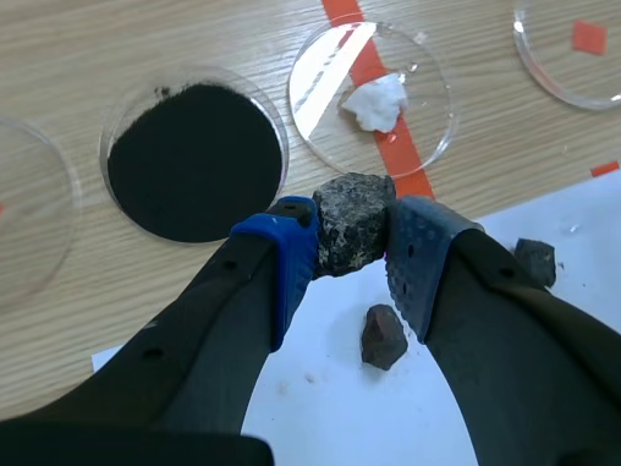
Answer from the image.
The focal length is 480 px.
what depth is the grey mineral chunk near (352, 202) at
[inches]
about 5.9 in
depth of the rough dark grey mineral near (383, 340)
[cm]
about 21.6 cm
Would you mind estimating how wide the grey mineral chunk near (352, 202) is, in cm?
about 2.1 cm
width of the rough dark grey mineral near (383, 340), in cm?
about 2.0 cm
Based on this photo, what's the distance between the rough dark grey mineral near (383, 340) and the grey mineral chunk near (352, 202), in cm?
about 9.4 cm
